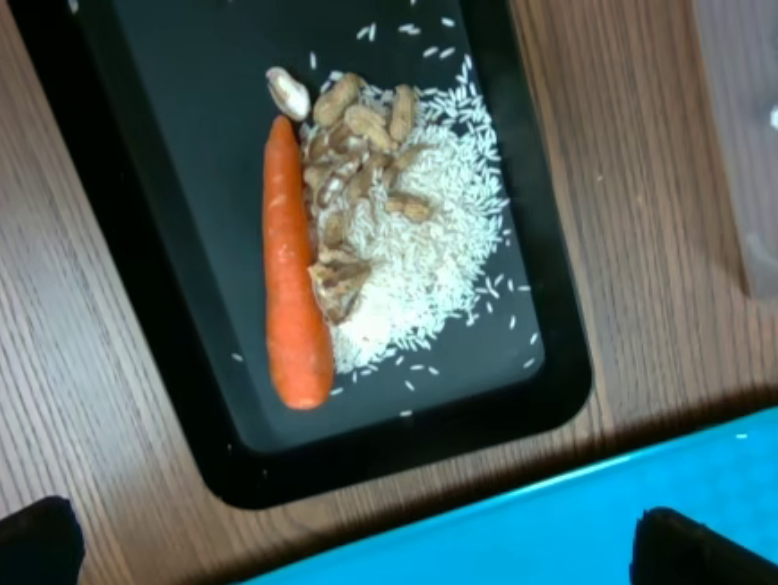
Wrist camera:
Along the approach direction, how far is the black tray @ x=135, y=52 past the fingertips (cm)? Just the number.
22.3
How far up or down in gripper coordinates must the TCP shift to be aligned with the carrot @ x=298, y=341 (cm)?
down by 5.3
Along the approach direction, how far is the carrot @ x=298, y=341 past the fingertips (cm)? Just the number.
16.6
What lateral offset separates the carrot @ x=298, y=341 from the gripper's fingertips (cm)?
left by 2.8
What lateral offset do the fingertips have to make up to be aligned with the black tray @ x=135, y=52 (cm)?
left by 10.3
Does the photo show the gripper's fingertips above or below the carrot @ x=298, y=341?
below
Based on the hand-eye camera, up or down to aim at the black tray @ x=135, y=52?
up
